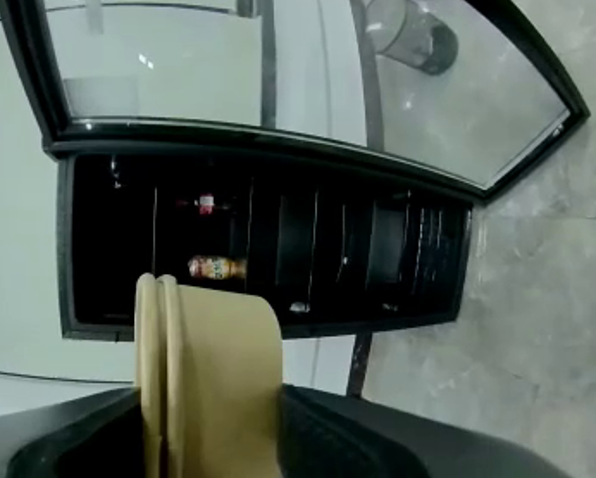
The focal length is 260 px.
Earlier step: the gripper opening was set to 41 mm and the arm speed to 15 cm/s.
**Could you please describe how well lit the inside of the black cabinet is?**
The inside of the cabinet is very dark, with most of its details lost in shadow.

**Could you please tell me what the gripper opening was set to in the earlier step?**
The gripper opening was set to 41 mm.

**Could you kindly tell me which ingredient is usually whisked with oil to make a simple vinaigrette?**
Vinegar

**How far away from the viewer does the container near (204, 401) sit in centimeters?**
7.3 centimeters.

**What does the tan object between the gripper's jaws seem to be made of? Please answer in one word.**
Paper

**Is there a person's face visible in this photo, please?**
No, there isn't.

